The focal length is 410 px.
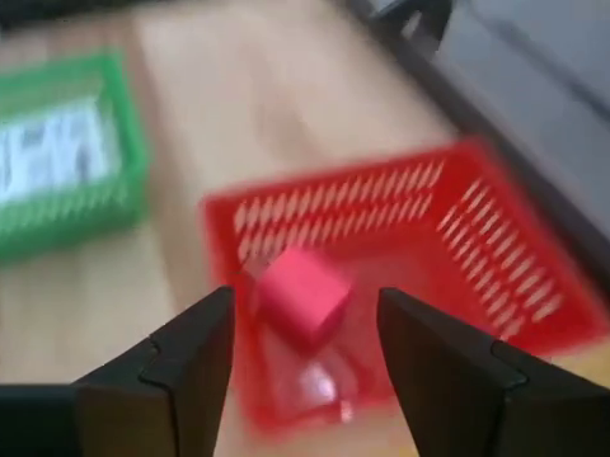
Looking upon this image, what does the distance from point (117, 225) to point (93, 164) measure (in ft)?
0.128

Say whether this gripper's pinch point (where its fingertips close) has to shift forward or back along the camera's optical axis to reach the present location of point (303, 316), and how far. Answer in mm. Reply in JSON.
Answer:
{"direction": "forward", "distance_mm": 85}

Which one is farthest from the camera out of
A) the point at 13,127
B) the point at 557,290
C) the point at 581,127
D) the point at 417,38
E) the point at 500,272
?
the point at 581,127

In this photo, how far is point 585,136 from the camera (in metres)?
1.583

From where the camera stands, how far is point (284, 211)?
21.8 centimetres

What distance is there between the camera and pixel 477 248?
0.237 m

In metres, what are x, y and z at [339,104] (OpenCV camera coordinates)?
(0.026, -0.097, 0.326)

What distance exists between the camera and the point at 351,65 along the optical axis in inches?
13.91

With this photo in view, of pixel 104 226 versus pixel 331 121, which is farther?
pixel 331 121

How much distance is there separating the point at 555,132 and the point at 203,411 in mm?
1818

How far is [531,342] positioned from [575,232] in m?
0.084

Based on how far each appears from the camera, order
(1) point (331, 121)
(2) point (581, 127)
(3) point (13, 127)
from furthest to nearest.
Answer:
(2) point (581, 127) → (1) point (331, 121) → (3) point (13, 127)

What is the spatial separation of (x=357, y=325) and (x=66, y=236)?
0.578 feet

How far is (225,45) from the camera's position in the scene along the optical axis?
0.361m

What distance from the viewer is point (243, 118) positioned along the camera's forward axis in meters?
0.311

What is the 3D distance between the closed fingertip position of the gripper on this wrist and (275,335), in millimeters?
117

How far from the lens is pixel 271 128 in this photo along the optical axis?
0.307m

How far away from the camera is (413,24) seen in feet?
1.188

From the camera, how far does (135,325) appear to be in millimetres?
219

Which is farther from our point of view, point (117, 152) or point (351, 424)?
point (117, 152)

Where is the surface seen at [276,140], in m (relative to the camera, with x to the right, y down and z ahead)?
(-0.022, -0.064, 0.302)

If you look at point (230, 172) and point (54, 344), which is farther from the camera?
point (230, 172)

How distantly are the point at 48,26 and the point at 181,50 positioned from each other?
0.435ft

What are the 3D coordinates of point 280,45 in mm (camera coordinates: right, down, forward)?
(-23, -162, 364)

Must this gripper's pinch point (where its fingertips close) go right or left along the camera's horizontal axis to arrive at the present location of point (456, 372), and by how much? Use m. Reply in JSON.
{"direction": "right", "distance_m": 0.025}

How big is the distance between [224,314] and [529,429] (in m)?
0.056

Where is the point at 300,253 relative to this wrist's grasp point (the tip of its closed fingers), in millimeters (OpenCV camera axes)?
(-3, -7, 101)
